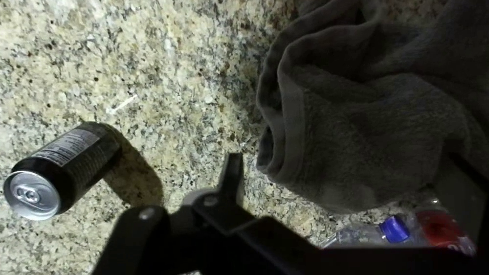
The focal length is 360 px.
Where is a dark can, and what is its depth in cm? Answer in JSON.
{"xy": [61, 172], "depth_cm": 34.3}
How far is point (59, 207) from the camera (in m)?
0.345
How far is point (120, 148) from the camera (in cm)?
44.3
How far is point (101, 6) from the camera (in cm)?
38.7
